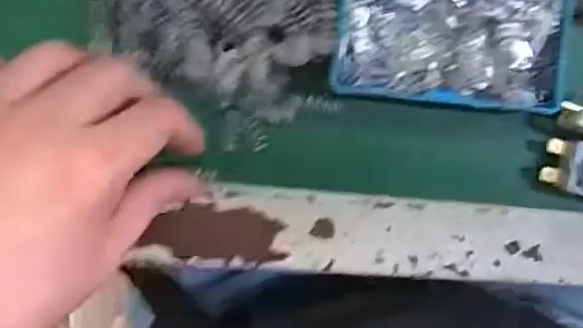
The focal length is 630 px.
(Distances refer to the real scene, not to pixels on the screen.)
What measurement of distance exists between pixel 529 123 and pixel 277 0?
14.3 cm

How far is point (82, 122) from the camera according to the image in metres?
0.24

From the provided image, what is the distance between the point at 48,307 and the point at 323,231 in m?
0.13

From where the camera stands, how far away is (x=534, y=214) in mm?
322

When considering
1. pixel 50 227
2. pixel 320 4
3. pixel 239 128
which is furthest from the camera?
pixel 239 128

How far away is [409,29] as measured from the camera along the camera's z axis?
11.99 inches

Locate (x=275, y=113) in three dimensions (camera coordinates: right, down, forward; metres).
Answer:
(-0.007, -0.025, 0.317)

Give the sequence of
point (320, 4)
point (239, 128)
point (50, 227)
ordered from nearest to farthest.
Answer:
point (50, 227), point (320, 4), point (239, 128)

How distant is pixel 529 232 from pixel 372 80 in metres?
0.12

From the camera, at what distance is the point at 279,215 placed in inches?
12.79

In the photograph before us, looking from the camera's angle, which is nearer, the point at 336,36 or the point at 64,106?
the point at 64,106

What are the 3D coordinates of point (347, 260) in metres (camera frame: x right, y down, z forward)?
(0.029, 0.049, 0.327)

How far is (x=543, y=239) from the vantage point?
324 mm

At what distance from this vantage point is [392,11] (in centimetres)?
30.2

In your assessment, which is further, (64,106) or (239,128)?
(239,128)

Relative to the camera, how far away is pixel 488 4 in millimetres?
298

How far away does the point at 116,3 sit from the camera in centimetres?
29.4

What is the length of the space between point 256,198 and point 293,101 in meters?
0.05

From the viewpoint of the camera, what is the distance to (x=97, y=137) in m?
0.24

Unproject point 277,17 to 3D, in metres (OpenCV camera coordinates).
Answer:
(-0.006, -0.066, 0.284)

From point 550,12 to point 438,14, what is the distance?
0.06 metres
